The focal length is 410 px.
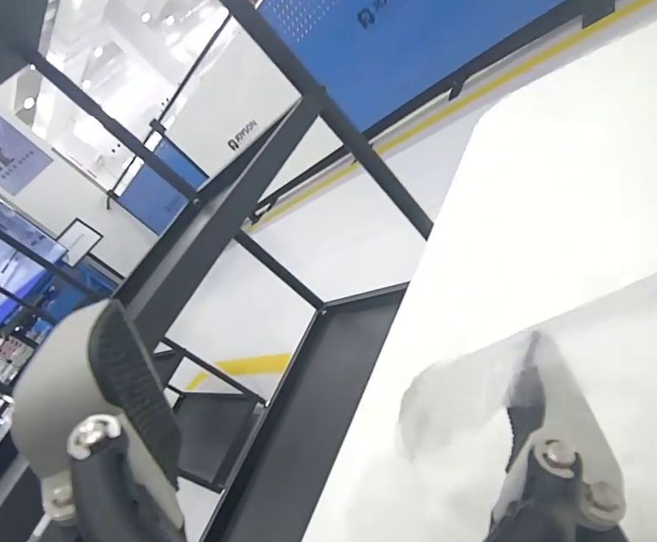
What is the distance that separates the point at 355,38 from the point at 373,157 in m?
2.072

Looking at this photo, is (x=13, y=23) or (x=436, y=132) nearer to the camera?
(x=13, y=23)

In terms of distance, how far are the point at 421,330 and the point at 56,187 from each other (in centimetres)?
361.6

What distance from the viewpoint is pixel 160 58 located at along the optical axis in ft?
12.823

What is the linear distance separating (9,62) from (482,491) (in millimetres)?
778

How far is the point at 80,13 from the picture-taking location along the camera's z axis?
3.703 m

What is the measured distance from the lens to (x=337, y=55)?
2.401m

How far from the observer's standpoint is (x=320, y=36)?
235.5 cm

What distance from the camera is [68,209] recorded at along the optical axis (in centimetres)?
312.2

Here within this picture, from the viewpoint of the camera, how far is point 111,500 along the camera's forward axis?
0.209ft

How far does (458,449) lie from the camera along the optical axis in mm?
184

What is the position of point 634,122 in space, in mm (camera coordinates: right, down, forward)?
(180, -88, 243)

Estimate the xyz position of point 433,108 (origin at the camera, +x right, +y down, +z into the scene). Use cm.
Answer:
(61.4, -95.4, 250.5)

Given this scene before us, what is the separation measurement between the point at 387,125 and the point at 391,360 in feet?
8.480

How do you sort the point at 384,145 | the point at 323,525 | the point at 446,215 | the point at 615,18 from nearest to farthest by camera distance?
the point at 323,525 < the point at 446,215 < the point at 615,18 < the point at 384,145

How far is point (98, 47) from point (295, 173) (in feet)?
7.797

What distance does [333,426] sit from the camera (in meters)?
0.629

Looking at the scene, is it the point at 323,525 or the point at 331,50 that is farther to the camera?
the point at 331,50

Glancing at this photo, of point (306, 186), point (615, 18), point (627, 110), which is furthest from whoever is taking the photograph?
point (306, 186)

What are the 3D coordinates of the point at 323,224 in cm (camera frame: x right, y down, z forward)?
(-2.6, -26.7, 243.4)

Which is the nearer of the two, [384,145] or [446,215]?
[446,215]

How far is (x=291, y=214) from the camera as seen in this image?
2994 mm

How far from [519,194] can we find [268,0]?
2524 mm
